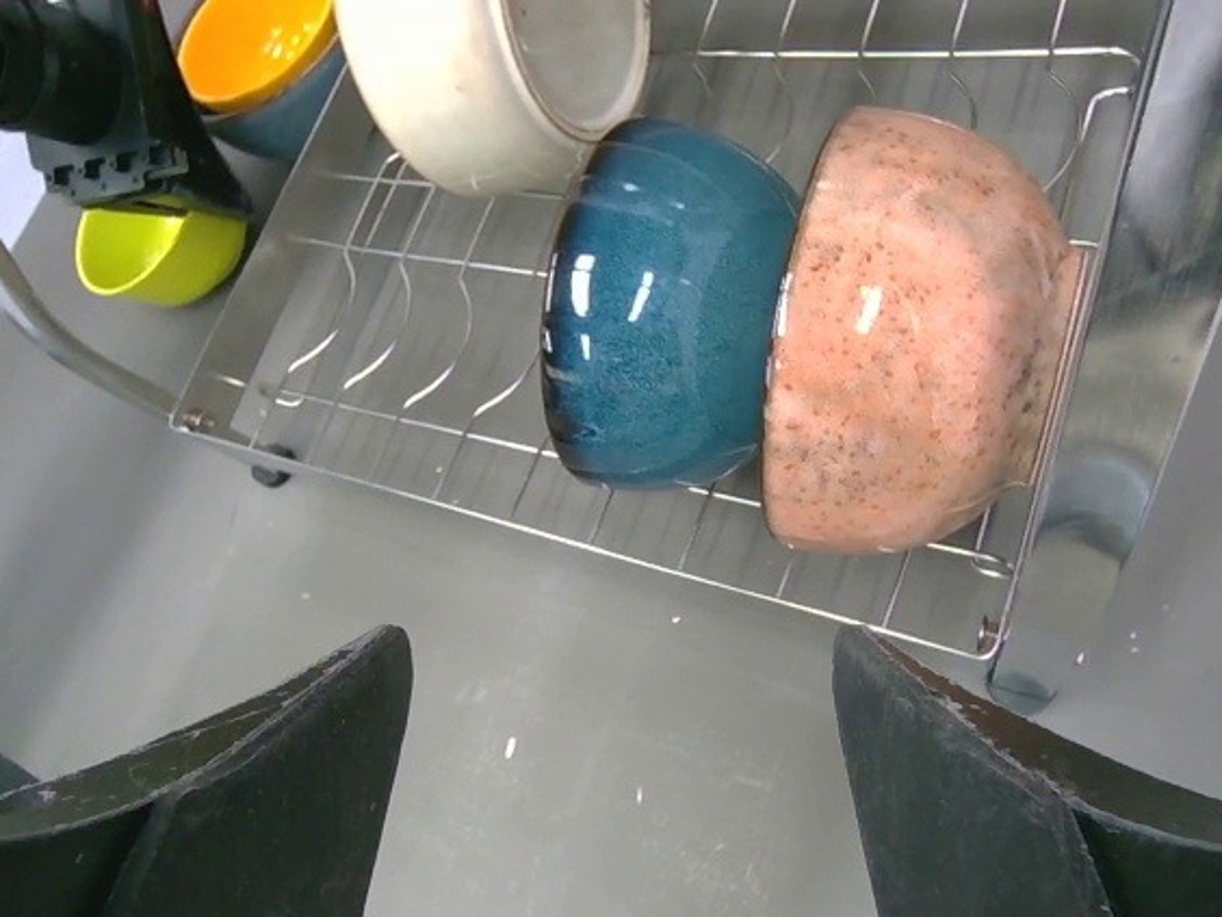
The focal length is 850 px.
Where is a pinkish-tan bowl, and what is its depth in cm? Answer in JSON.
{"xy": [924, 319], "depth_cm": 19.3}
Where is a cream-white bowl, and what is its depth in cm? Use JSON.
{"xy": [495, 96], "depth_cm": 31.1}
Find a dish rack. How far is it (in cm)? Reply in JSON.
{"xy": [369, 356], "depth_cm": 46.1}
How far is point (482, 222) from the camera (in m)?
0.462
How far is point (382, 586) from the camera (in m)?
0.411
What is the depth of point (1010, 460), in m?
0.217
